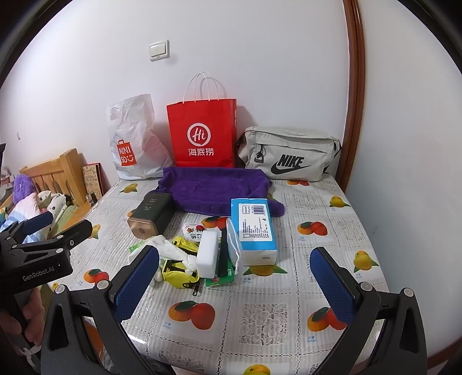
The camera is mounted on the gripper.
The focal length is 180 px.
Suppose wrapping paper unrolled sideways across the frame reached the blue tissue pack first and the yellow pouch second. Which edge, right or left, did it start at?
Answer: right
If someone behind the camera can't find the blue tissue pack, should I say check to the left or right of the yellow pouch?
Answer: right
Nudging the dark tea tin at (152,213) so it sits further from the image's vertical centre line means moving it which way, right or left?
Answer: left
